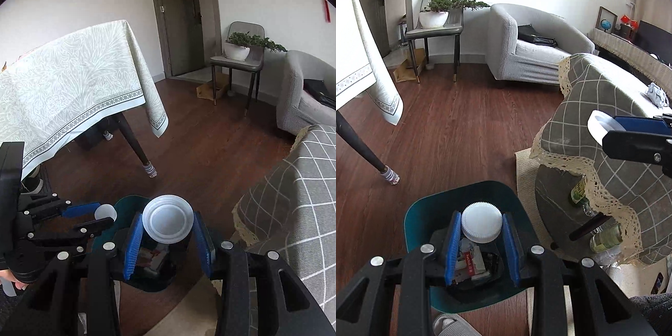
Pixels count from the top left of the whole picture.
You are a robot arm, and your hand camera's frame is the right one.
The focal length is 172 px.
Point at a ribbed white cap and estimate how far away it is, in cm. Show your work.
Position in the image: (482, 222)
Endpoints: (481, 201), (481, 243)
Size in the image = 243 - 201 = 42 px
Physical size ~ 3.1 cm
Distance = focal length * physical size / size in the image = 172 * 3.1 / 42 = 12.7 cm
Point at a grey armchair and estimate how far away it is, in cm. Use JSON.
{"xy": [527, 58], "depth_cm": 86.4}
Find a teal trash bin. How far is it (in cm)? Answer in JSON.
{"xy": [427, 211], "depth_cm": 34.4}
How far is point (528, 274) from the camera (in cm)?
6.7
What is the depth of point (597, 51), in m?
1.010
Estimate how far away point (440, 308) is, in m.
0.208
